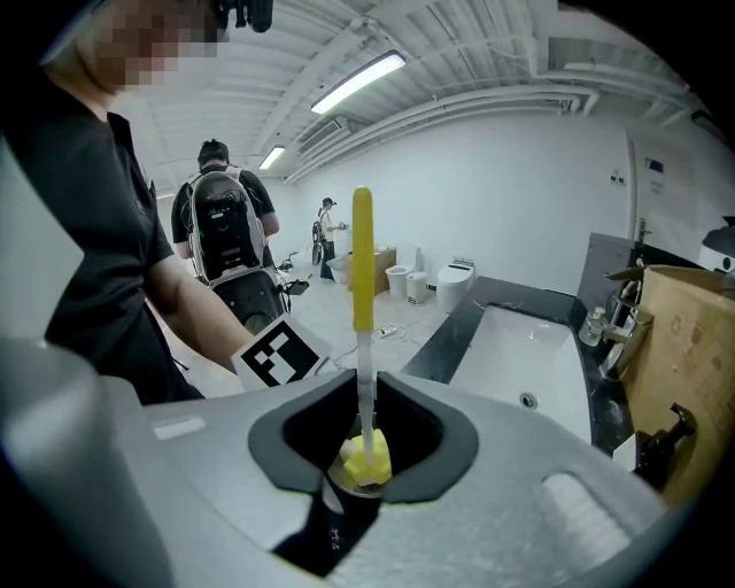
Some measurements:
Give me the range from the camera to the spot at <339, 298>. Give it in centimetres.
approximately 264.5 cm

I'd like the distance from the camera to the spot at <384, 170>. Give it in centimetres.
approximately 251.5 cm

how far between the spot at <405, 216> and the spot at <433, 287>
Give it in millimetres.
approximately 1185 mm

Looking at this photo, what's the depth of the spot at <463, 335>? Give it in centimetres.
approximately 39.8 cm

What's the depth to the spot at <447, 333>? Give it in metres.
approximately 0.413 m

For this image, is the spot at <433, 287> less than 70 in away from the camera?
no

